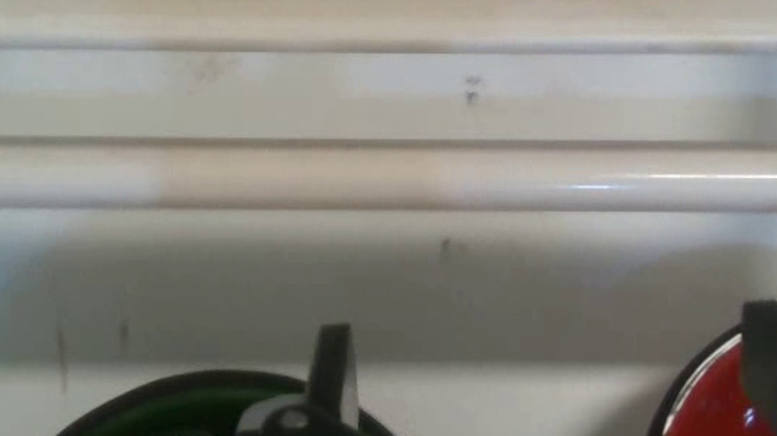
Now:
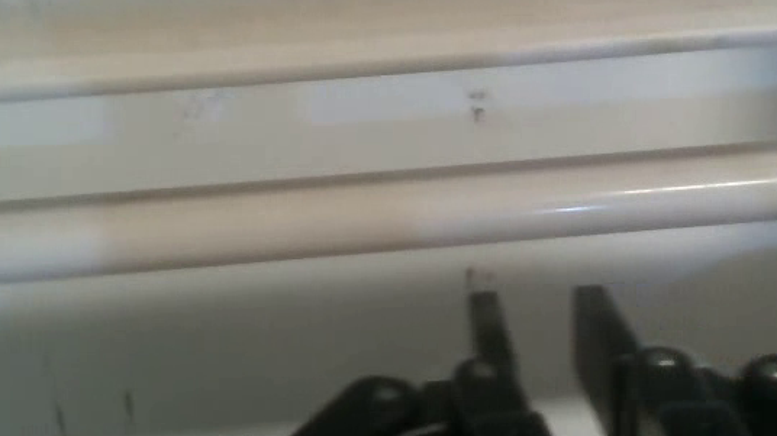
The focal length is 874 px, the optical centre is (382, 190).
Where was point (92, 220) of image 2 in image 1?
[92, 153]
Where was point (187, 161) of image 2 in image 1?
[197, 117]
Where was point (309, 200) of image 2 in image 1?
[282, 152]
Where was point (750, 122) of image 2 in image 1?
[728, 126]
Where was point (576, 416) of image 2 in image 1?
[533, 385]
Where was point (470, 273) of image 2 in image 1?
[446, 243]
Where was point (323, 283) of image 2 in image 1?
[311, 239]
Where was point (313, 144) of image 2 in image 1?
[315, 111]
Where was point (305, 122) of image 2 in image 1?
[309, 90]
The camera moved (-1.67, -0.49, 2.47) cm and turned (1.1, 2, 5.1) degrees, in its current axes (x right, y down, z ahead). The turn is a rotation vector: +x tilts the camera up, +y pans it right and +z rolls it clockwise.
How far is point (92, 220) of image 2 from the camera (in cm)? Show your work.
Same point in image 1: (92, 153)
Lens distortion: small
Without the rotation = (92, 153) rotated by (-1.1, -2, -5.1) degrees = (56, 197)
Parallax in x = 56 − 92 = -36 px
Pixels from centre = 56 − 382 = -326 px
Depth = (focal length × move right − pixels from centre × move ahead) / parallax = (874 × (-1.67) − (-326) × 2.47) / (-36) = (-1459.58 − (-805.22)) / (-36) = -654.36 / (-36) = 18.2 cm
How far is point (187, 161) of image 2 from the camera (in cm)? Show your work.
Same point in image 1: (197, 117)
Lens distortion: small
Without the rotation = (197, 117) rotated by (-1.1, -2, -5.1) degrees = (160, 152)
Parallax in x = 160 − 187 = -27 px
Pixels from centre = 160 − 382 = -222 px
Depth = (focal length × move right − pixels from centre × move ahead) / parallax = (874 × (-1.67) − (-222) × 2.47) / (-27) = (-1459.58 − (-548.34)) / (-27) = -911.24 / (-27) = 33.7 cm
